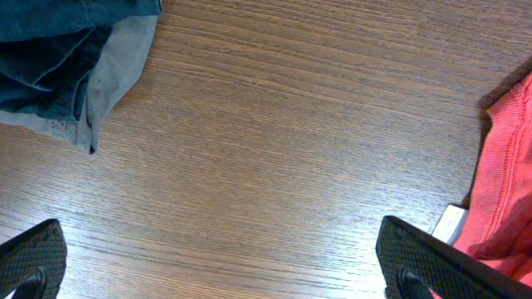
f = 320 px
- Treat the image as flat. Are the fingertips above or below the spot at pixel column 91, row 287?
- Above
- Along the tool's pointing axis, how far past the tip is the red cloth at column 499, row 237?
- Around 4.1 inches
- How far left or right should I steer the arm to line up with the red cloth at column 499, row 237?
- Right: 8.0 inches
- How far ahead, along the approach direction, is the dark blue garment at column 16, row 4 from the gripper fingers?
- Around 4.3 inches
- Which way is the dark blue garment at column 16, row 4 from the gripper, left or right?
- Left
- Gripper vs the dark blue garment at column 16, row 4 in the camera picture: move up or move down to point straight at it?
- Up
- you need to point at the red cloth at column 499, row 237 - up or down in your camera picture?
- Down
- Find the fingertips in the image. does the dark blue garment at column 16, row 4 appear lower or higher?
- Higher
